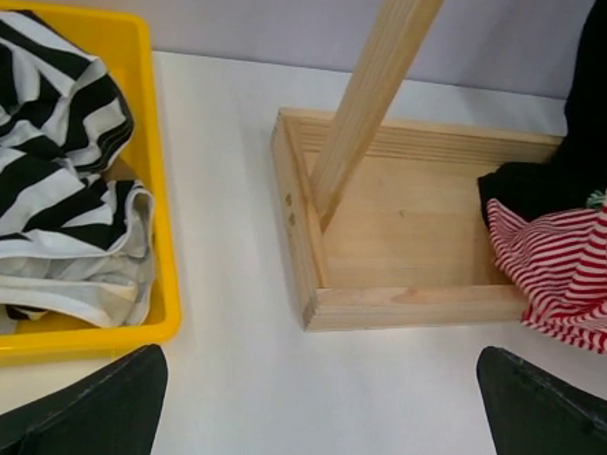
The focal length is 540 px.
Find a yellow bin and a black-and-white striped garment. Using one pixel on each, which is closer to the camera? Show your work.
Yellow bin: pixel (153, 164), depth ≈ 45.7 cm
Black-and-white striped garment: pixel (2, 109), depth ≈ 37.5 cm
Compare the depths: 37.5 < 45.7
Closer: black-and-white striped garment
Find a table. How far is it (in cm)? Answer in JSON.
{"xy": [304, 411], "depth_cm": 45.0}
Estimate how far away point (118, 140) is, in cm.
45.8
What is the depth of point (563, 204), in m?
0.639
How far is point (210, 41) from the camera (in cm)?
62.6
